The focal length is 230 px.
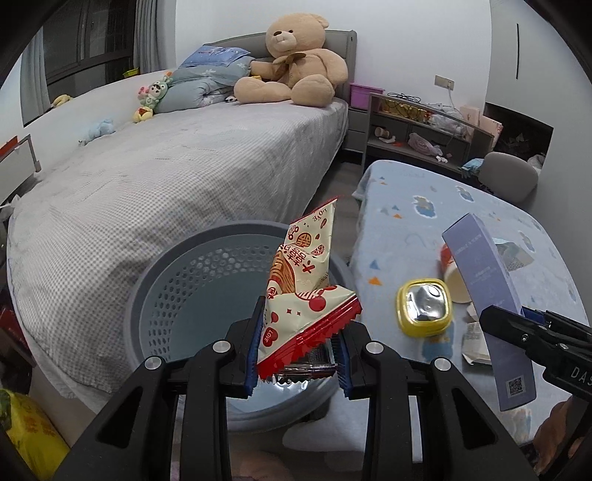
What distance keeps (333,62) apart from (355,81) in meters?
0.48

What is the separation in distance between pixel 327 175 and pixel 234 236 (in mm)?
1256

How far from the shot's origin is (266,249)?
332 mm

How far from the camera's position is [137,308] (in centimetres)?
21.3

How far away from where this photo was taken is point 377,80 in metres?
1.36

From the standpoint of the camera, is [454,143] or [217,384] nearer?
[217,384]

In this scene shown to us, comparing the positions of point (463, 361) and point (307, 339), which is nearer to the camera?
point (307, 339)

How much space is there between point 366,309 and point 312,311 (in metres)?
0.18

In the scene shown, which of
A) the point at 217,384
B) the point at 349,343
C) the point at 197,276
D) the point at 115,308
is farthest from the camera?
the point at 197,276

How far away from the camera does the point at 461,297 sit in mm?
241

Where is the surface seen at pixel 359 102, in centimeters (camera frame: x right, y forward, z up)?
(43.2, 128.6, 103.6)

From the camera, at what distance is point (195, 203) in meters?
0.34

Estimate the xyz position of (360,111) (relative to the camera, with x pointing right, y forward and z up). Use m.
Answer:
(0.438, 1.316, 0.975)

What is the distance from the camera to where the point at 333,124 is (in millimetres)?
1065

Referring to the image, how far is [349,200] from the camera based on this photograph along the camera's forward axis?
1.22 metres

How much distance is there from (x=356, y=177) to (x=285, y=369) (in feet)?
5.00

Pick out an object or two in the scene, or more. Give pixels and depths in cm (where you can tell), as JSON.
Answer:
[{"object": "snack wrapper", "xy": [305, 292]}, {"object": "basket", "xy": [207, 292], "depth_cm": 34.8}]

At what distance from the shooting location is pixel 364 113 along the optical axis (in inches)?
51.49
